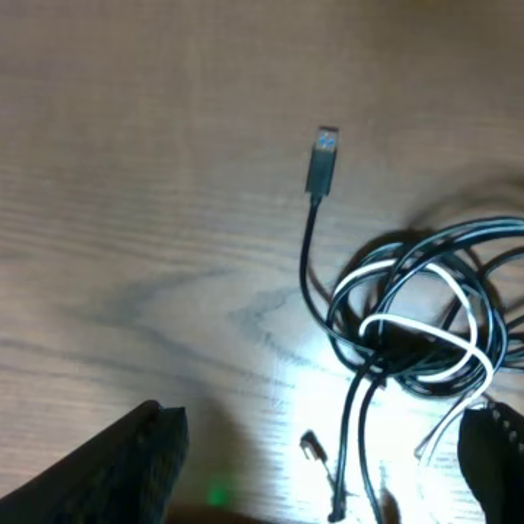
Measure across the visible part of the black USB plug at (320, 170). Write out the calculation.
Actual size ≈ 4.8 cm
Edge pixels: (316, 202), (327, 126)
Size in the image = √((327 - 316)² + (202 - 126)²) = 77 px
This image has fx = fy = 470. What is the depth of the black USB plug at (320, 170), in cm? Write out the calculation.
Depth = focal length × actual size / size in the image = 470 × 4.8 / 77 = 29.3 cm
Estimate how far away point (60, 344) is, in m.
0.336
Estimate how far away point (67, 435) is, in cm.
34.9
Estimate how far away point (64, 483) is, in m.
0.063
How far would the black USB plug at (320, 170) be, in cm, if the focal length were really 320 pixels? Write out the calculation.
Depth = focal length × actual size / size in the image = 320 × 4.8 / 77 = 19.9 cm
